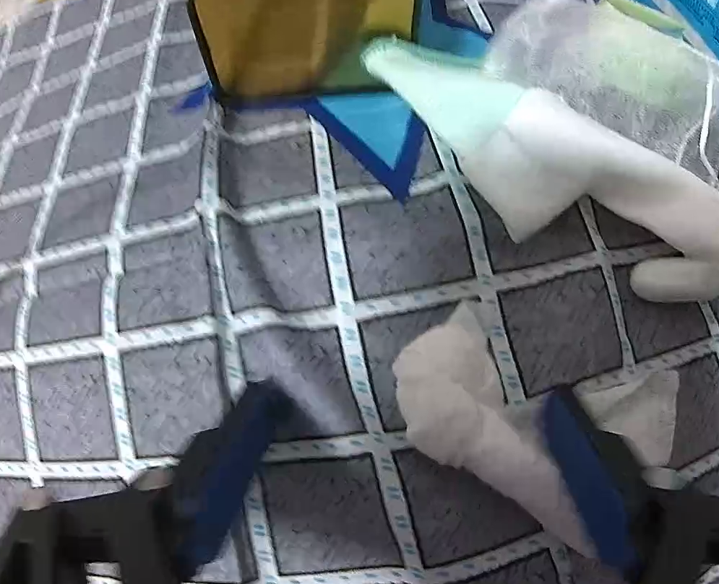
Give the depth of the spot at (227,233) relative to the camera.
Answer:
13.5 cm
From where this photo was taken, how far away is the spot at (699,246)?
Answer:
10.6 cm
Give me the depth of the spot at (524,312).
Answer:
12.8 cm
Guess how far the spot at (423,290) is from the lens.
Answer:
13.1 cm
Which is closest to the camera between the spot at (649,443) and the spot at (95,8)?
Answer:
the spot at (649,443)
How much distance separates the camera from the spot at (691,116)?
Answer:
11.9 cm
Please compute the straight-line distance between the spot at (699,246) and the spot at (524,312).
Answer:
6.1 cm
